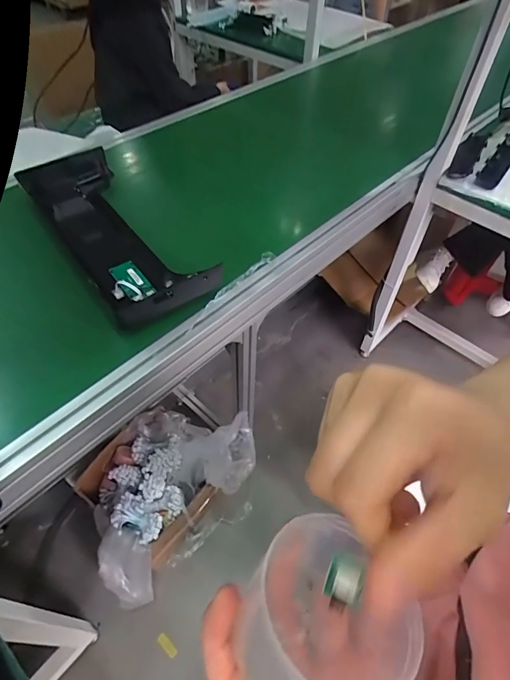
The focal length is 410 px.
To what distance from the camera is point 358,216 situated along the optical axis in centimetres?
94.8

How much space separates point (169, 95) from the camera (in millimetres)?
1465

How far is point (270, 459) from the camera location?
4.483 ft

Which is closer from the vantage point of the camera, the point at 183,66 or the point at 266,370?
the point at 266,370

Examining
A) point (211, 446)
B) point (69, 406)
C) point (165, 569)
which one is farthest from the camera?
point (165, 569)

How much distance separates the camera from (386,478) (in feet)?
0.493

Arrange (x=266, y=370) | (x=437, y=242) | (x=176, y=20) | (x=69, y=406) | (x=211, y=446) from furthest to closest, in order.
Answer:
(x=176, y=20) → (x=266, y=370) → (x=437, y=242) → (x=211, y=446) → (x=69, y=406)

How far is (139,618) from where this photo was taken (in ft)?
3.515

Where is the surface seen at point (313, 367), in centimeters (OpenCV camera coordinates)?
(22.5, 10.8, 157.9)

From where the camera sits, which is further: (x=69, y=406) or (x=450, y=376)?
(x=450, y=376)

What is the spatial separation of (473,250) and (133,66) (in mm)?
1323

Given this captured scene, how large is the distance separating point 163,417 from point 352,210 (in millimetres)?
756

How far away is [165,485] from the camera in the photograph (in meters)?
1.070

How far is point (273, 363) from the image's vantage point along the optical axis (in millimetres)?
1580

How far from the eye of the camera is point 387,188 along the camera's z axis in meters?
0.991

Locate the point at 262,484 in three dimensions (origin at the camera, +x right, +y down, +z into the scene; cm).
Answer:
(2.3, 46.3, 130.4)

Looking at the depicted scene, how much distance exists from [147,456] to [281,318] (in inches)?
33.29

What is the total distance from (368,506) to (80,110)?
7.842 feet

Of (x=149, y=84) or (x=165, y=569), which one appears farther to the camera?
(x=149, y=84)

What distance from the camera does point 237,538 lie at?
3.990 feet

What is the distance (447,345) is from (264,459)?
2.864ft

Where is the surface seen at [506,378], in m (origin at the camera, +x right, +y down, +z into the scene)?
(0.155, 0.023, 0.251)

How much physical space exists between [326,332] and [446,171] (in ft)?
2.561
